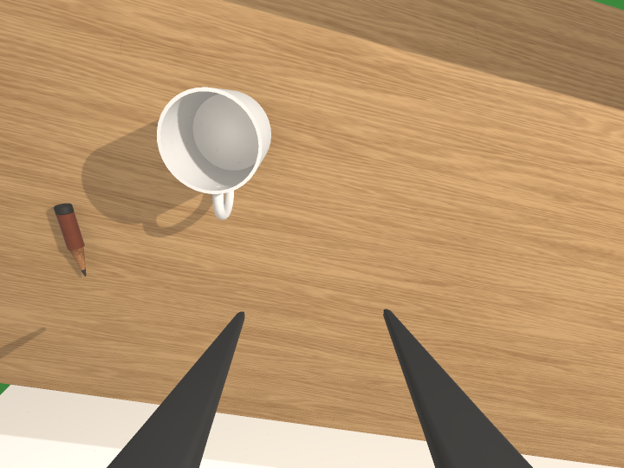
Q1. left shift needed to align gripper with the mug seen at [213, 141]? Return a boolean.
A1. True

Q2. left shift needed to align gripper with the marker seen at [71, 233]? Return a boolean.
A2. True

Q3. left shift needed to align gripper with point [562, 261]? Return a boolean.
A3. False

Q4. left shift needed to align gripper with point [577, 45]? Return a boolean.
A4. False

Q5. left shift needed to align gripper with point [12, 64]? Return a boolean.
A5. True

